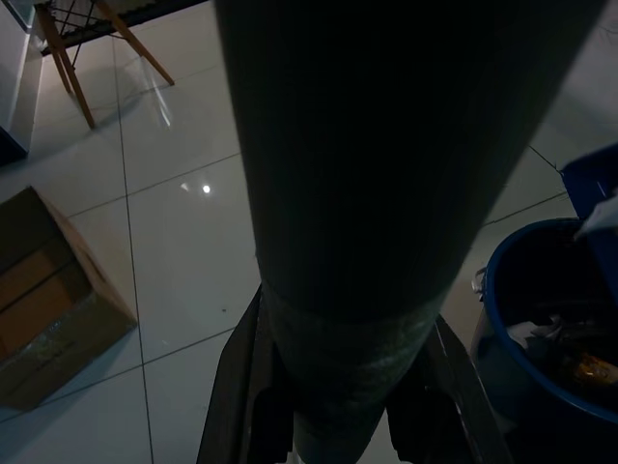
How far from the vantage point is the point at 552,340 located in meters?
0.590

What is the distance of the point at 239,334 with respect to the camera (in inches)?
2.90

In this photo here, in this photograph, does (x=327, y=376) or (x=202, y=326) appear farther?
(x=202, y=326)

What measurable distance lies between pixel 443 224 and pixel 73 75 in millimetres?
1563

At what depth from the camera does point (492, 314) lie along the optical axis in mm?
506

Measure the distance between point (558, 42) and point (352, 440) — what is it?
0.078 m

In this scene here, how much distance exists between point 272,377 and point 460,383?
1.28 inches

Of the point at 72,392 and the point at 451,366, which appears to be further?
the point at 72,392

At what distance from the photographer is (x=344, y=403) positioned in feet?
0.222

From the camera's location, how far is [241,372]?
66 millimetres

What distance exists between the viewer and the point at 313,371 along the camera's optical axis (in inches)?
2.50

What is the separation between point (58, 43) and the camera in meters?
1.253

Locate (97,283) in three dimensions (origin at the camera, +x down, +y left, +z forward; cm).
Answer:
(10.5, 45.3, 81.8)

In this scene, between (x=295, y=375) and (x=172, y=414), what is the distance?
83.5cm

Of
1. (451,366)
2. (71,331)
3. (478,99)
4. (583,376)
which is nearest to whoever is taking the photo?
(478,99)

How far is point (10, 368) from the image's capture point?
728 mm

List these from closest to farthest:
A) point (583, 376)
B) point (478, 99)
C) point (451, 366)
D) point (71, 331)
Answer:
point (478, 99)
point (451, 366)
point (583, 376)
point (71, 331)

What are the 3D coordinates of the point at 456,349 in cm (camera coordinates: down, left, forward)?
(2.2, -2.8, 7.3)

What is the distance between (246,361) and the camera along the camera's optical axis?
2.68 inches

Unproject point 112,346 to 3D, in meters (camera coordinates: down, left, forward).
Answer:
(0.255, 0.450, 0.877)

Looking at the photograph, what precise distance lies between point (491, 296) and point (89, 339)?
2.588ft

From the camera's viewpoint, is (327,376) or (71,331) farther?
(71,331)

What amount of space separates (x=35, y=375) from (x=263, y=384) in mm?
938
